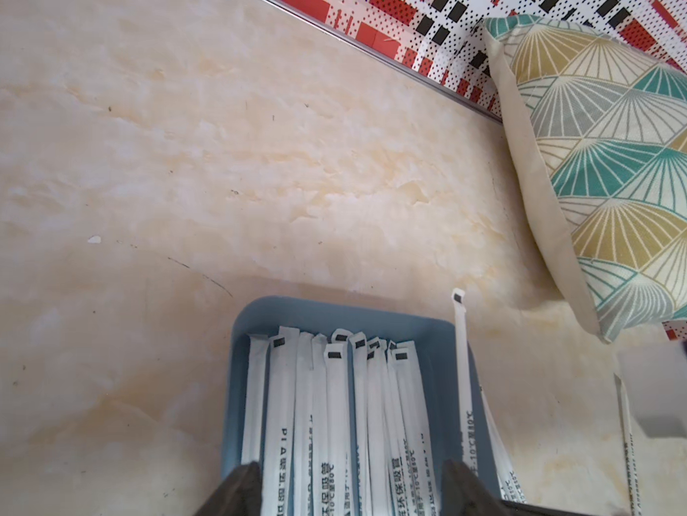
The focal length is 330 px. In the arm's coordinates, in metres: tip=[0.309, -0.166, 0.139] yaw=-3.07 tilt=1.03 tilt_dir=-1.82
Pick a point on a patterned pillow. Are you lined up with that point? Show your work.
Patterned pillow: at (638, 179)
Where the gripper would land if it went straight down: (246, 479)
Offset right in the picture ~ 0.318 m
Offset up in the picture ~ 0.247 m
Picture right, in the arm's axes = (cos(yaw), sin(yaw)) = (cos(-3.07), sin(-3.07)) = (-0.997, -0.072)
Picture up, in the arm's axes = (-sin(yaw), cos(yaw)) = (0.072, -0.997)
Move = offset right * picture right + offset up * picture up = 0.318 * (-0.997, -0.072) + 0.247 * (0.072, -0.997) = (-0.299, -0.269) m
Target = tip + move = (0.309, -0.166) + (-0.299, -0.269) = (0.010, -0.435) m
Length of the move = sqrt((-0.299)**2 + (-0.269)**2) = 0.402 m
Lined up (within 0.02 m)? 0.402 >= 0.02, so no
